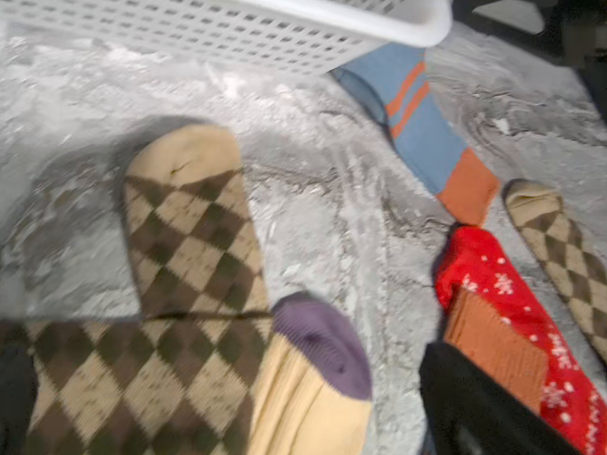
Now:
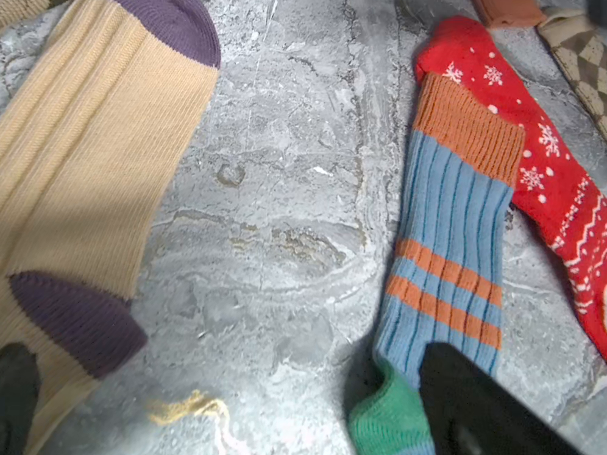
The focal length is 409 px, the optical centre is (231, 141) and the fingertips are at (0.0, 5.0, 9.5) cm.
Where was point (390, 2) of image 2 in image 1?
[378, 207]
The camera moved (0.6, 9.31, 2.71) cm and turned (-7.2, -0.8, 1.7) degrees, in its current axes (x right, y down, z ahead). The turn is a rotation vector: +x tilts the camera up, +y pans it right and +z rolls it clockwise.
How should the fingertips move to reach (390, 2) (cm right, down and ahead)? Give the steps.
Same point in image 1: (378, 207)
Lens distortion: small, but non-square pixels can throw off triangulation
Depth ≈ 28.0 cm
Right of the camera ≈ 10.9 cm
Down from the camera ≈ -8.9 cm
From the fingertips = (right, down, depth) - fingertips = (10.9, -8.9, 28.0) - (0.0, 5.0, 9.5) = (10.9, -13.9, 18.5) cm
Would the fingertips close on that exact spot? no
